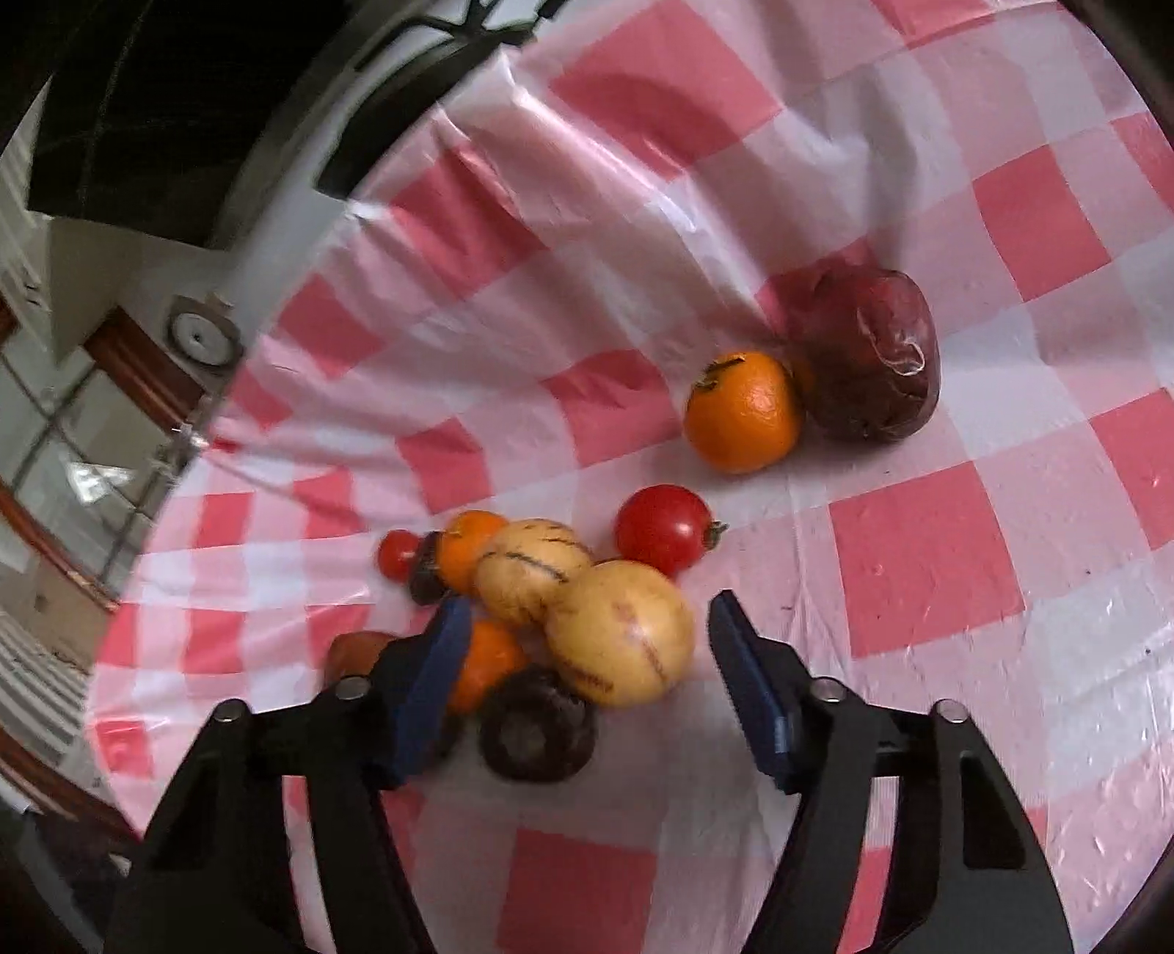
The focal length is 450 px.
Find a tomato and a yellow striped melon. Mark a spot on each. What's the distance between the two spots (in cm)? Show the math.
Tomato: at (665, 528), depth ~ 14.8 cm
Yellow striped melon: at (621, 631), depth ~ 11.7 cm
Difference across the image ~ 3.0 cm
Depth difference = 14.8 - 11.7 = 3.1 cm
Distance = sqrt(difference across the image**2 + depth difference**2) = sqrt(3.0**2 + 3.1**2) = 4.3 cm
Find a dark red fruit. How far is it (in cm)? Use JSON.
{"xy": [869, 351], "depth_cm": 11.1}
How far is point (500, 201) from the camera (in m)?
0.138
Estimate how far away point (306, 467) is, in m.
0.291
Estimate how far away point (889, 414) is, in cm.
11.5
